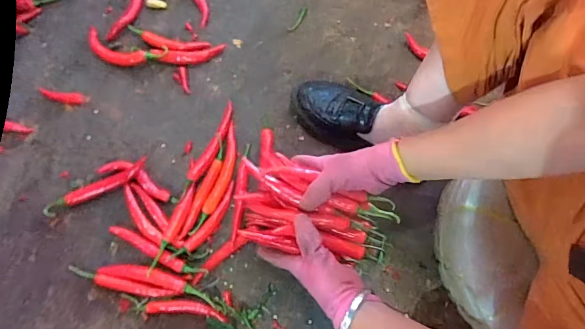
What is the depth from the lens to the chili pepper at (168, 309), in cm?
59.6
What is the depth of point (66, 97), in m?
0.664
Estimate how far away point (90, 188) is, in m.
0.614
